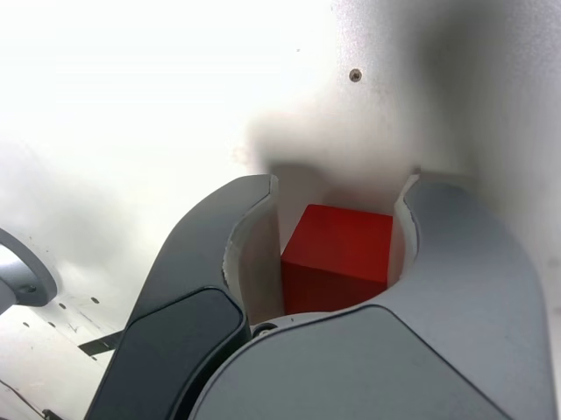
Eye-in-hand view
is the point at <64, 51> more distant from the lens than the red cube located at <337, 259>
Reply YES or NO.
YES
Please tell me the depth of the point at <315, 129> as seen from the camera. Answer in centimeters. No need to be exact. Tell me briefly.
The point at <315, 129> lies at roughly 14 centimeters from the camera.
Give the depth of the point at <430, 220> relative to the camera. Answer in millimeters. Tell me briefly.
Seen from the camera, the point at <430, 220> lies at a depth of 83 millimeters.
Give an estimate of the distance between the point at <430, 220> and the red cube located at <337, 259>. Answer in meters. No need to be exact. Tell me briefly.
The distance from the point at <430, 220> to the red cube located at <337, 259> is 0.05 meters.
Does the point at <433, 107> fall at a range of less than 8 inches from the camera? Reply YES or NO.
YES
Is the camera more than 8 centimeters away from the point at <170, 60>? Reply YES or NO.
YES
